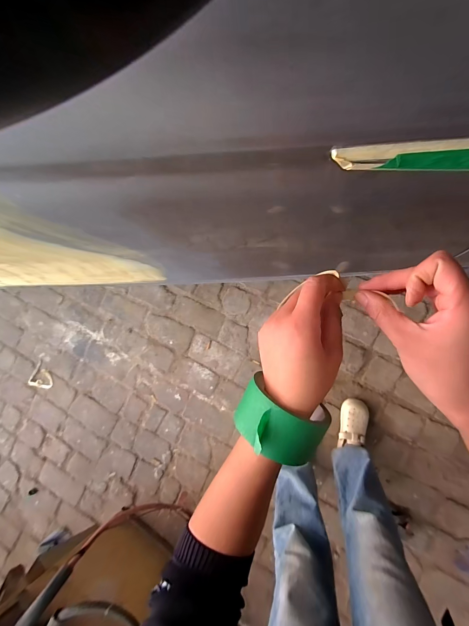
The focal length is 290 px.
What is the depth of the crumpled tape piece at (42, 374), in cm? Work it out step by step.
Edges: (42, 359), (28, 386)
Real span ≈ 14.2 cm
Span in pixels = √((42 - 28)² + (386 - 359)²) = 30 px
Distance = focal length · real span / span in pixels = 290 · 14.2 / 30 = 137.3 cm
